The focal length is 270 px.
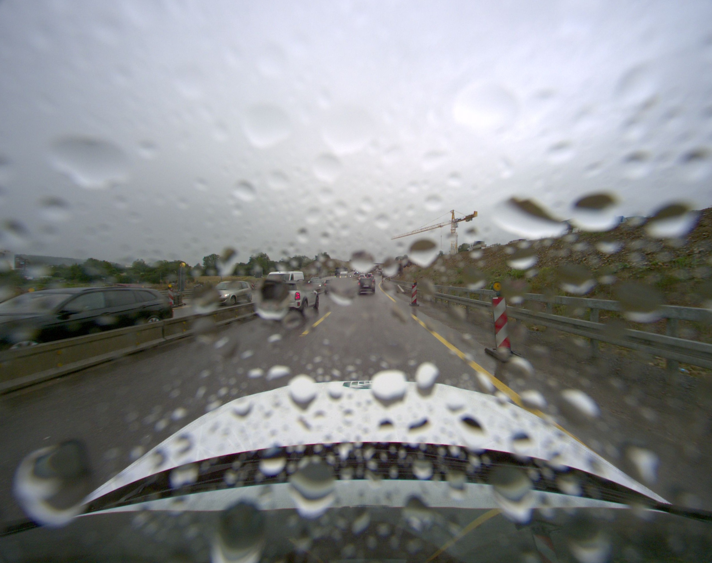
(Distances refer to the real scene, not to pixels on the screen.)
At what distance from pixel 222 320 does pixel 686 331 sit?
13.4 meters

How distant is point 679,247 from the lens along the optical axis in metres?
10.5

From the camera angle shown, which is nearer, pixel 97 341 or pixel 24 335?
pixel 24 335

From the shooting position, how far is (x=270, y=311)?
10.7 metres

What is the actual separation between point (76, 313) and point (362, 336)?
18.8 feet

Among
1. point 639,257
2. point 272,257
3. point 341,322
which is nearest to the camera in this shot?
point 341,322

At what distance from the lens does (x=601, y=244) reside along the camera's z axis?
47.9 ft

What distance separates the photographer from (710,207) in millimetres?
11392

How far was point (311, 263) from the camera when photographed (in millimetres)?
10938

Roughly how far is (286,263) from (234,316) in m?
2.80

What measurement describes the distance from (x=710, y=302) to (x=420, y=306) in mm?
10158

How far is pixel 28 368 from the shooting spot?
408 cm

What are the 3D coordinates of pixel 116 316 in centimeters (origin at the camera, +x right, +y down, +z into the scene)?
(-509, 74, 554)

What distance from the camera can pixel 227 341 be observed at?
952cm

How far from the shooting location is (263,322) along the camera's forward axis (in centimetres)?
1040

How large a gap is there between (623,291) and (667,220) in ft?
20.4

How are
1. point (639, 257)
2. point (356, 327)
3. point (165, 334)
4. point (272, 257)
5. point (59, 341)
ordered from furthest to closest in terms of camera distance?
point (639, 257), point (272, 257), point (356, 327), point (165, 334), point (59, 341)

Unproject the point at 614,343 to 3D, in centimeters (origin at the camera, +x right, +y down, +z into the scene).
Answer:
(426, 105, 448)

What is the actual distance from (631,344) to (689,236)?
11373mm

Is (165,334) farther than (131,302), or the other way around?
(165,334)

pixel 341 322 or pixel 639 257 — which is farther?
pixel 639 257

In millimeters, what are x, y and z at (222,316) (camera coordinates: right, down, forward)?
(-4937, 1275, 9481)

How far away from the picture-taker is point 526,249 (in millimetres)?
22647
